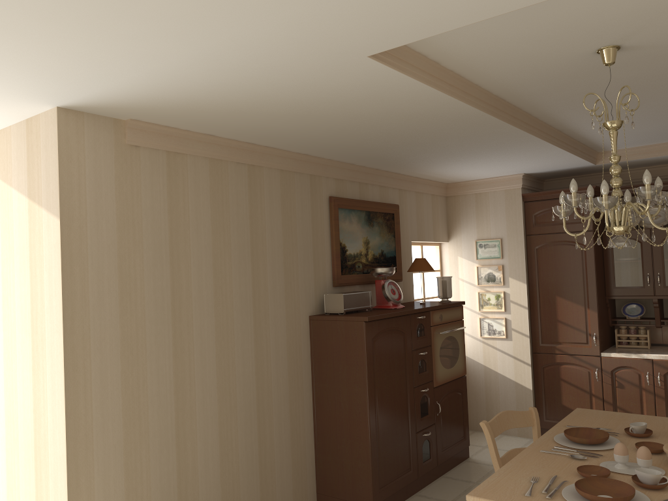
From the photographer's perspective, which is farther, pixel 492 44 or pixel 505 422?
pixel 505 422

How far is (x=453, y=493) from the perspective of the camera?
13.8 feet

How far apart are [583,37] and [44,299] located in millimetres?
2745

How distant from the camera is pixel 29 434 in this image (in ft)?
9.55

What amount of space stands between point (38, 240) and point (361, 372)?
2.10m

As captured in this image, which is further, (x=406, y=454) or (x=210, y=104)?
(x=406, y=454)

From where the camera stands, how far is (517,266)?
552cm

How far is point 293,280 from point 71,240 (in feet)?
5.29

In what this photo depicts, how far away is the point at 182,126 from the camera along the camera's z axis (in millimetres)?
3209

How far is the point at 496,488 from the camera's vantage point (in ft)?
7.49

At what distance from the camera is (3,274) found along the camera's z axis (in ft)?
10.1

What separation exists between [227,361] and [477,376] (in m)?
3.13

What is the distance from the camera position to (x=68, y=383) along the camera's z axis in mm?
2720

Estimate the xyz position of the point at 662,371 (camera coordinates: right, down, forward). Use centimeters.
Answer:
(273, 101, 482)

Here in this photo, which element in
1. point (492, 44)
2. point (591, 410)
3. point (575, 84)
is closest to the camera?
point (492, 44)

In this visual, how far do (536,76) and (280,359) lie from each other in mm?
2322

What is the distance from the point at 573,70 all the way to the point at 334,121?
125cm

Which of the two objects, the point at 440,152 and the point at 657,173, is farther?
the point at 657,173

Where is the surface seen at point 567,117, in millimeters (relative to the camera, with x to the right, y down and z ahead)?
(1536, -874, 3809)

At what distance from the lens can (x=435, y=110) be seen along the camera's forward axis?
3.11 metres

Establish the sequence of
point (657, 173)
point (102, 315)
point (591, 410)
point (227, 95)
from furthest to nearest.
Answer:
1. point (657, 173)
2. point (591, 410)
3. point (102, 315)
4. point (227, 95)

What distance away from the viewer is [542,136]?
13.0ft

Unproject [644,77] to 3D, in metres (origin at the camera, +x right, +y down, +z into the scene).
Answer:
(1.62, -0.90, 3.02)
